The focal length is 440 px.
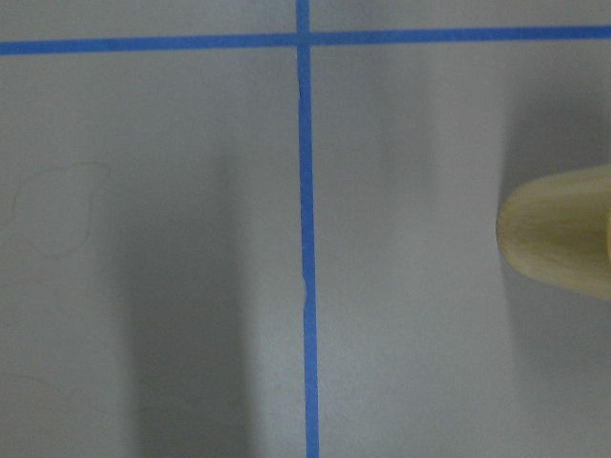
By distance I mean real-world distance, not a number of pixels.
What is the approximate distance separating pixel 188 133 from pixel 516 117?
0.25 meters

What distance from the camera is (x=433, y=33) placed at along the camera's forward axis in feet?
1.11

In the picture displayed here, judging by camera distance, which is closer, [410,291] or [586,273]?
[586,273]

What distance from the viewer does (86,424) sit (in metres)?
0.35

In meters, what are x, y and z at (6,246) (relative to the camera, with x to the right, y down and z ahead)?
(-0.235, 0.015, 0.345)

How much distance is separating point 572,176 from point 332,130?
16.6 cm

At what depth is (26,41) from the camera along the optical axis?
340mm

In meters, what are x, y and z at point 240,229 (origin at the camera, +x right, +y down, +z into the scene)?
(-0.052, 0.002, 0.343)

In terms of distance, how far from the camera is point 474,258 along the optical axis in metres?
0.34

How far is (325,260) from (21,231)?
238 mm

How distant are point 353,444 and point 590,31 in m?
0.37

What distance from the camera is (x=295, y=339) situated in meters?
0.35

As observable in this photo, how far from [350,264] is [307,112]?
123 mm

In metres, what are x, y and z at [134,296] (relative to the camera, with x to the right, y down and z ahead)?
(-0.135, 0.054, 0.345)

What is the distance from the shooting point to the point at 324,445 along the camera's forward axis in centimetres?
34.8

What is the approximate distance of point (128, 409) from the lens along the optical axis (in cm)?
34.8

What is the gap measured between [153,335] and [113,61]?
21.5cm

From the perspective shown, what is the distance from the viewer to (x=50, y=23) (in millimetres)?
339

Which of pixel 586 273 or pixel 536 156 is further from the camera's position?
pixel 536 156

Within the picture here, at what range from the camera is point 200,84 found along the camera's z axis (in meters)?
0.34
